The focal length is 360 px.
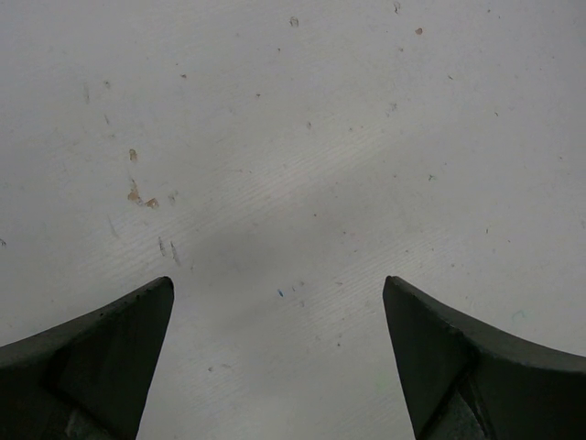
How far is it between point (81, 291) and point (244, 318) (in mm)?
118

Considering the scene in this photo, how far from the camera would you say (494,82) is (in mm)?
315

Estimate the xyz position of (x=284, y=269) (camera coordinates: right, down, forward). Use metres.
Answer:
(-0.011, 0.036, 0.280)

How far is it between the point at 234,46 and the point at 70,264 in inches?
7.97

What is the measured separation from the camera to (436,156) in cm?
30.4

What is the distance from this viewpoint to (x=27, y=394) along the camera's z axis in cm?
6.6

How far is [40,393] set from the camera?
0.069m

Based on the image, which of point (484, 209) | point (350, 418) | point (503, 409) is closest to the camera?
point (503, 409)

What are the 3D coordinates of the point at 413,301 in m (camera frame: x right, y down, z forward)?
(0.036, 0.025, 0.113)

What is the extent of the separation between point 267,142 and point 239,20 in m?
0.097

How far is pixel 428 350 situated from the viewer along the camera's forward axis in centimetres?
10.0

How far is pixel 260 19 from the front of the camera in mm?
278

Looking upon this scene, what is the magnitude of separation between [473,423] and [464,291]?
0.255 m

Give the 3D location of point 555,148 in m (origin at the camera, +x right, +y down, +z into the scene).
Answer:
(0.237, -0.069, 0.326)

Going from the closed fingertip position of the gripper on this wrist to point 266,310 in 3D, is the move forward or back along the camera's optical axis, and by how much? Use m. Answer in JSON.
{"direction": "forward", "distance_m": 0.129}

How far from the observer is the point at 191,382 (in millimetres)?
267

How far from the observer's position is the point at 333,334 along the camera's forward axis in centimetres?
28.7

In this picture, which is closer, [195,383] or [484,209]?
[195,383]

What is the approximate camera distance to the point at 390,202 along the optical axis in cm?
29.6

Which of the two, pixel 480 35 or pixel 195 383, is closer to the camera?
pixel 195 383

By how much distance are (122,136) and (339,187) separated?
6.61 inches

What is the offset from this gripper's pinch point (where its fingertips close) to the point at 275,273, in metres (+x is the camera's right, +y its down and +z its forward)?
(-0.010, 0.015, 0.130)

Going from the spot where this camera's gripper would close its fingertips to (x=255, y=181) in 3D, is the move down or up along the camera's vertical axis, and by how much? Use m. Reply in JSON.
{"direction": "up", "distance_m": 0.056}

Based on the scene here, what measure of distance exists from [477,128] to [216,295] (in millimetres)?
262

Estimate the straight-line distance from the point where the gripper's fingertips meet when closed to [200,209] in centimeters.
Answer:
14.2

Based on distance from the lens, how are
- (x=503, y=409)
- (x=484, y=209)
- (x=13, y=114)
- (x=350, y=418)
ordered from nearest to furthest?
(x=503, y=409), (x=13, y=114), (x=350, y=418), (x=484, y=209)

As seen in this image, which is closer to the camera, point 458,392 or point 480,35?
point 458,392
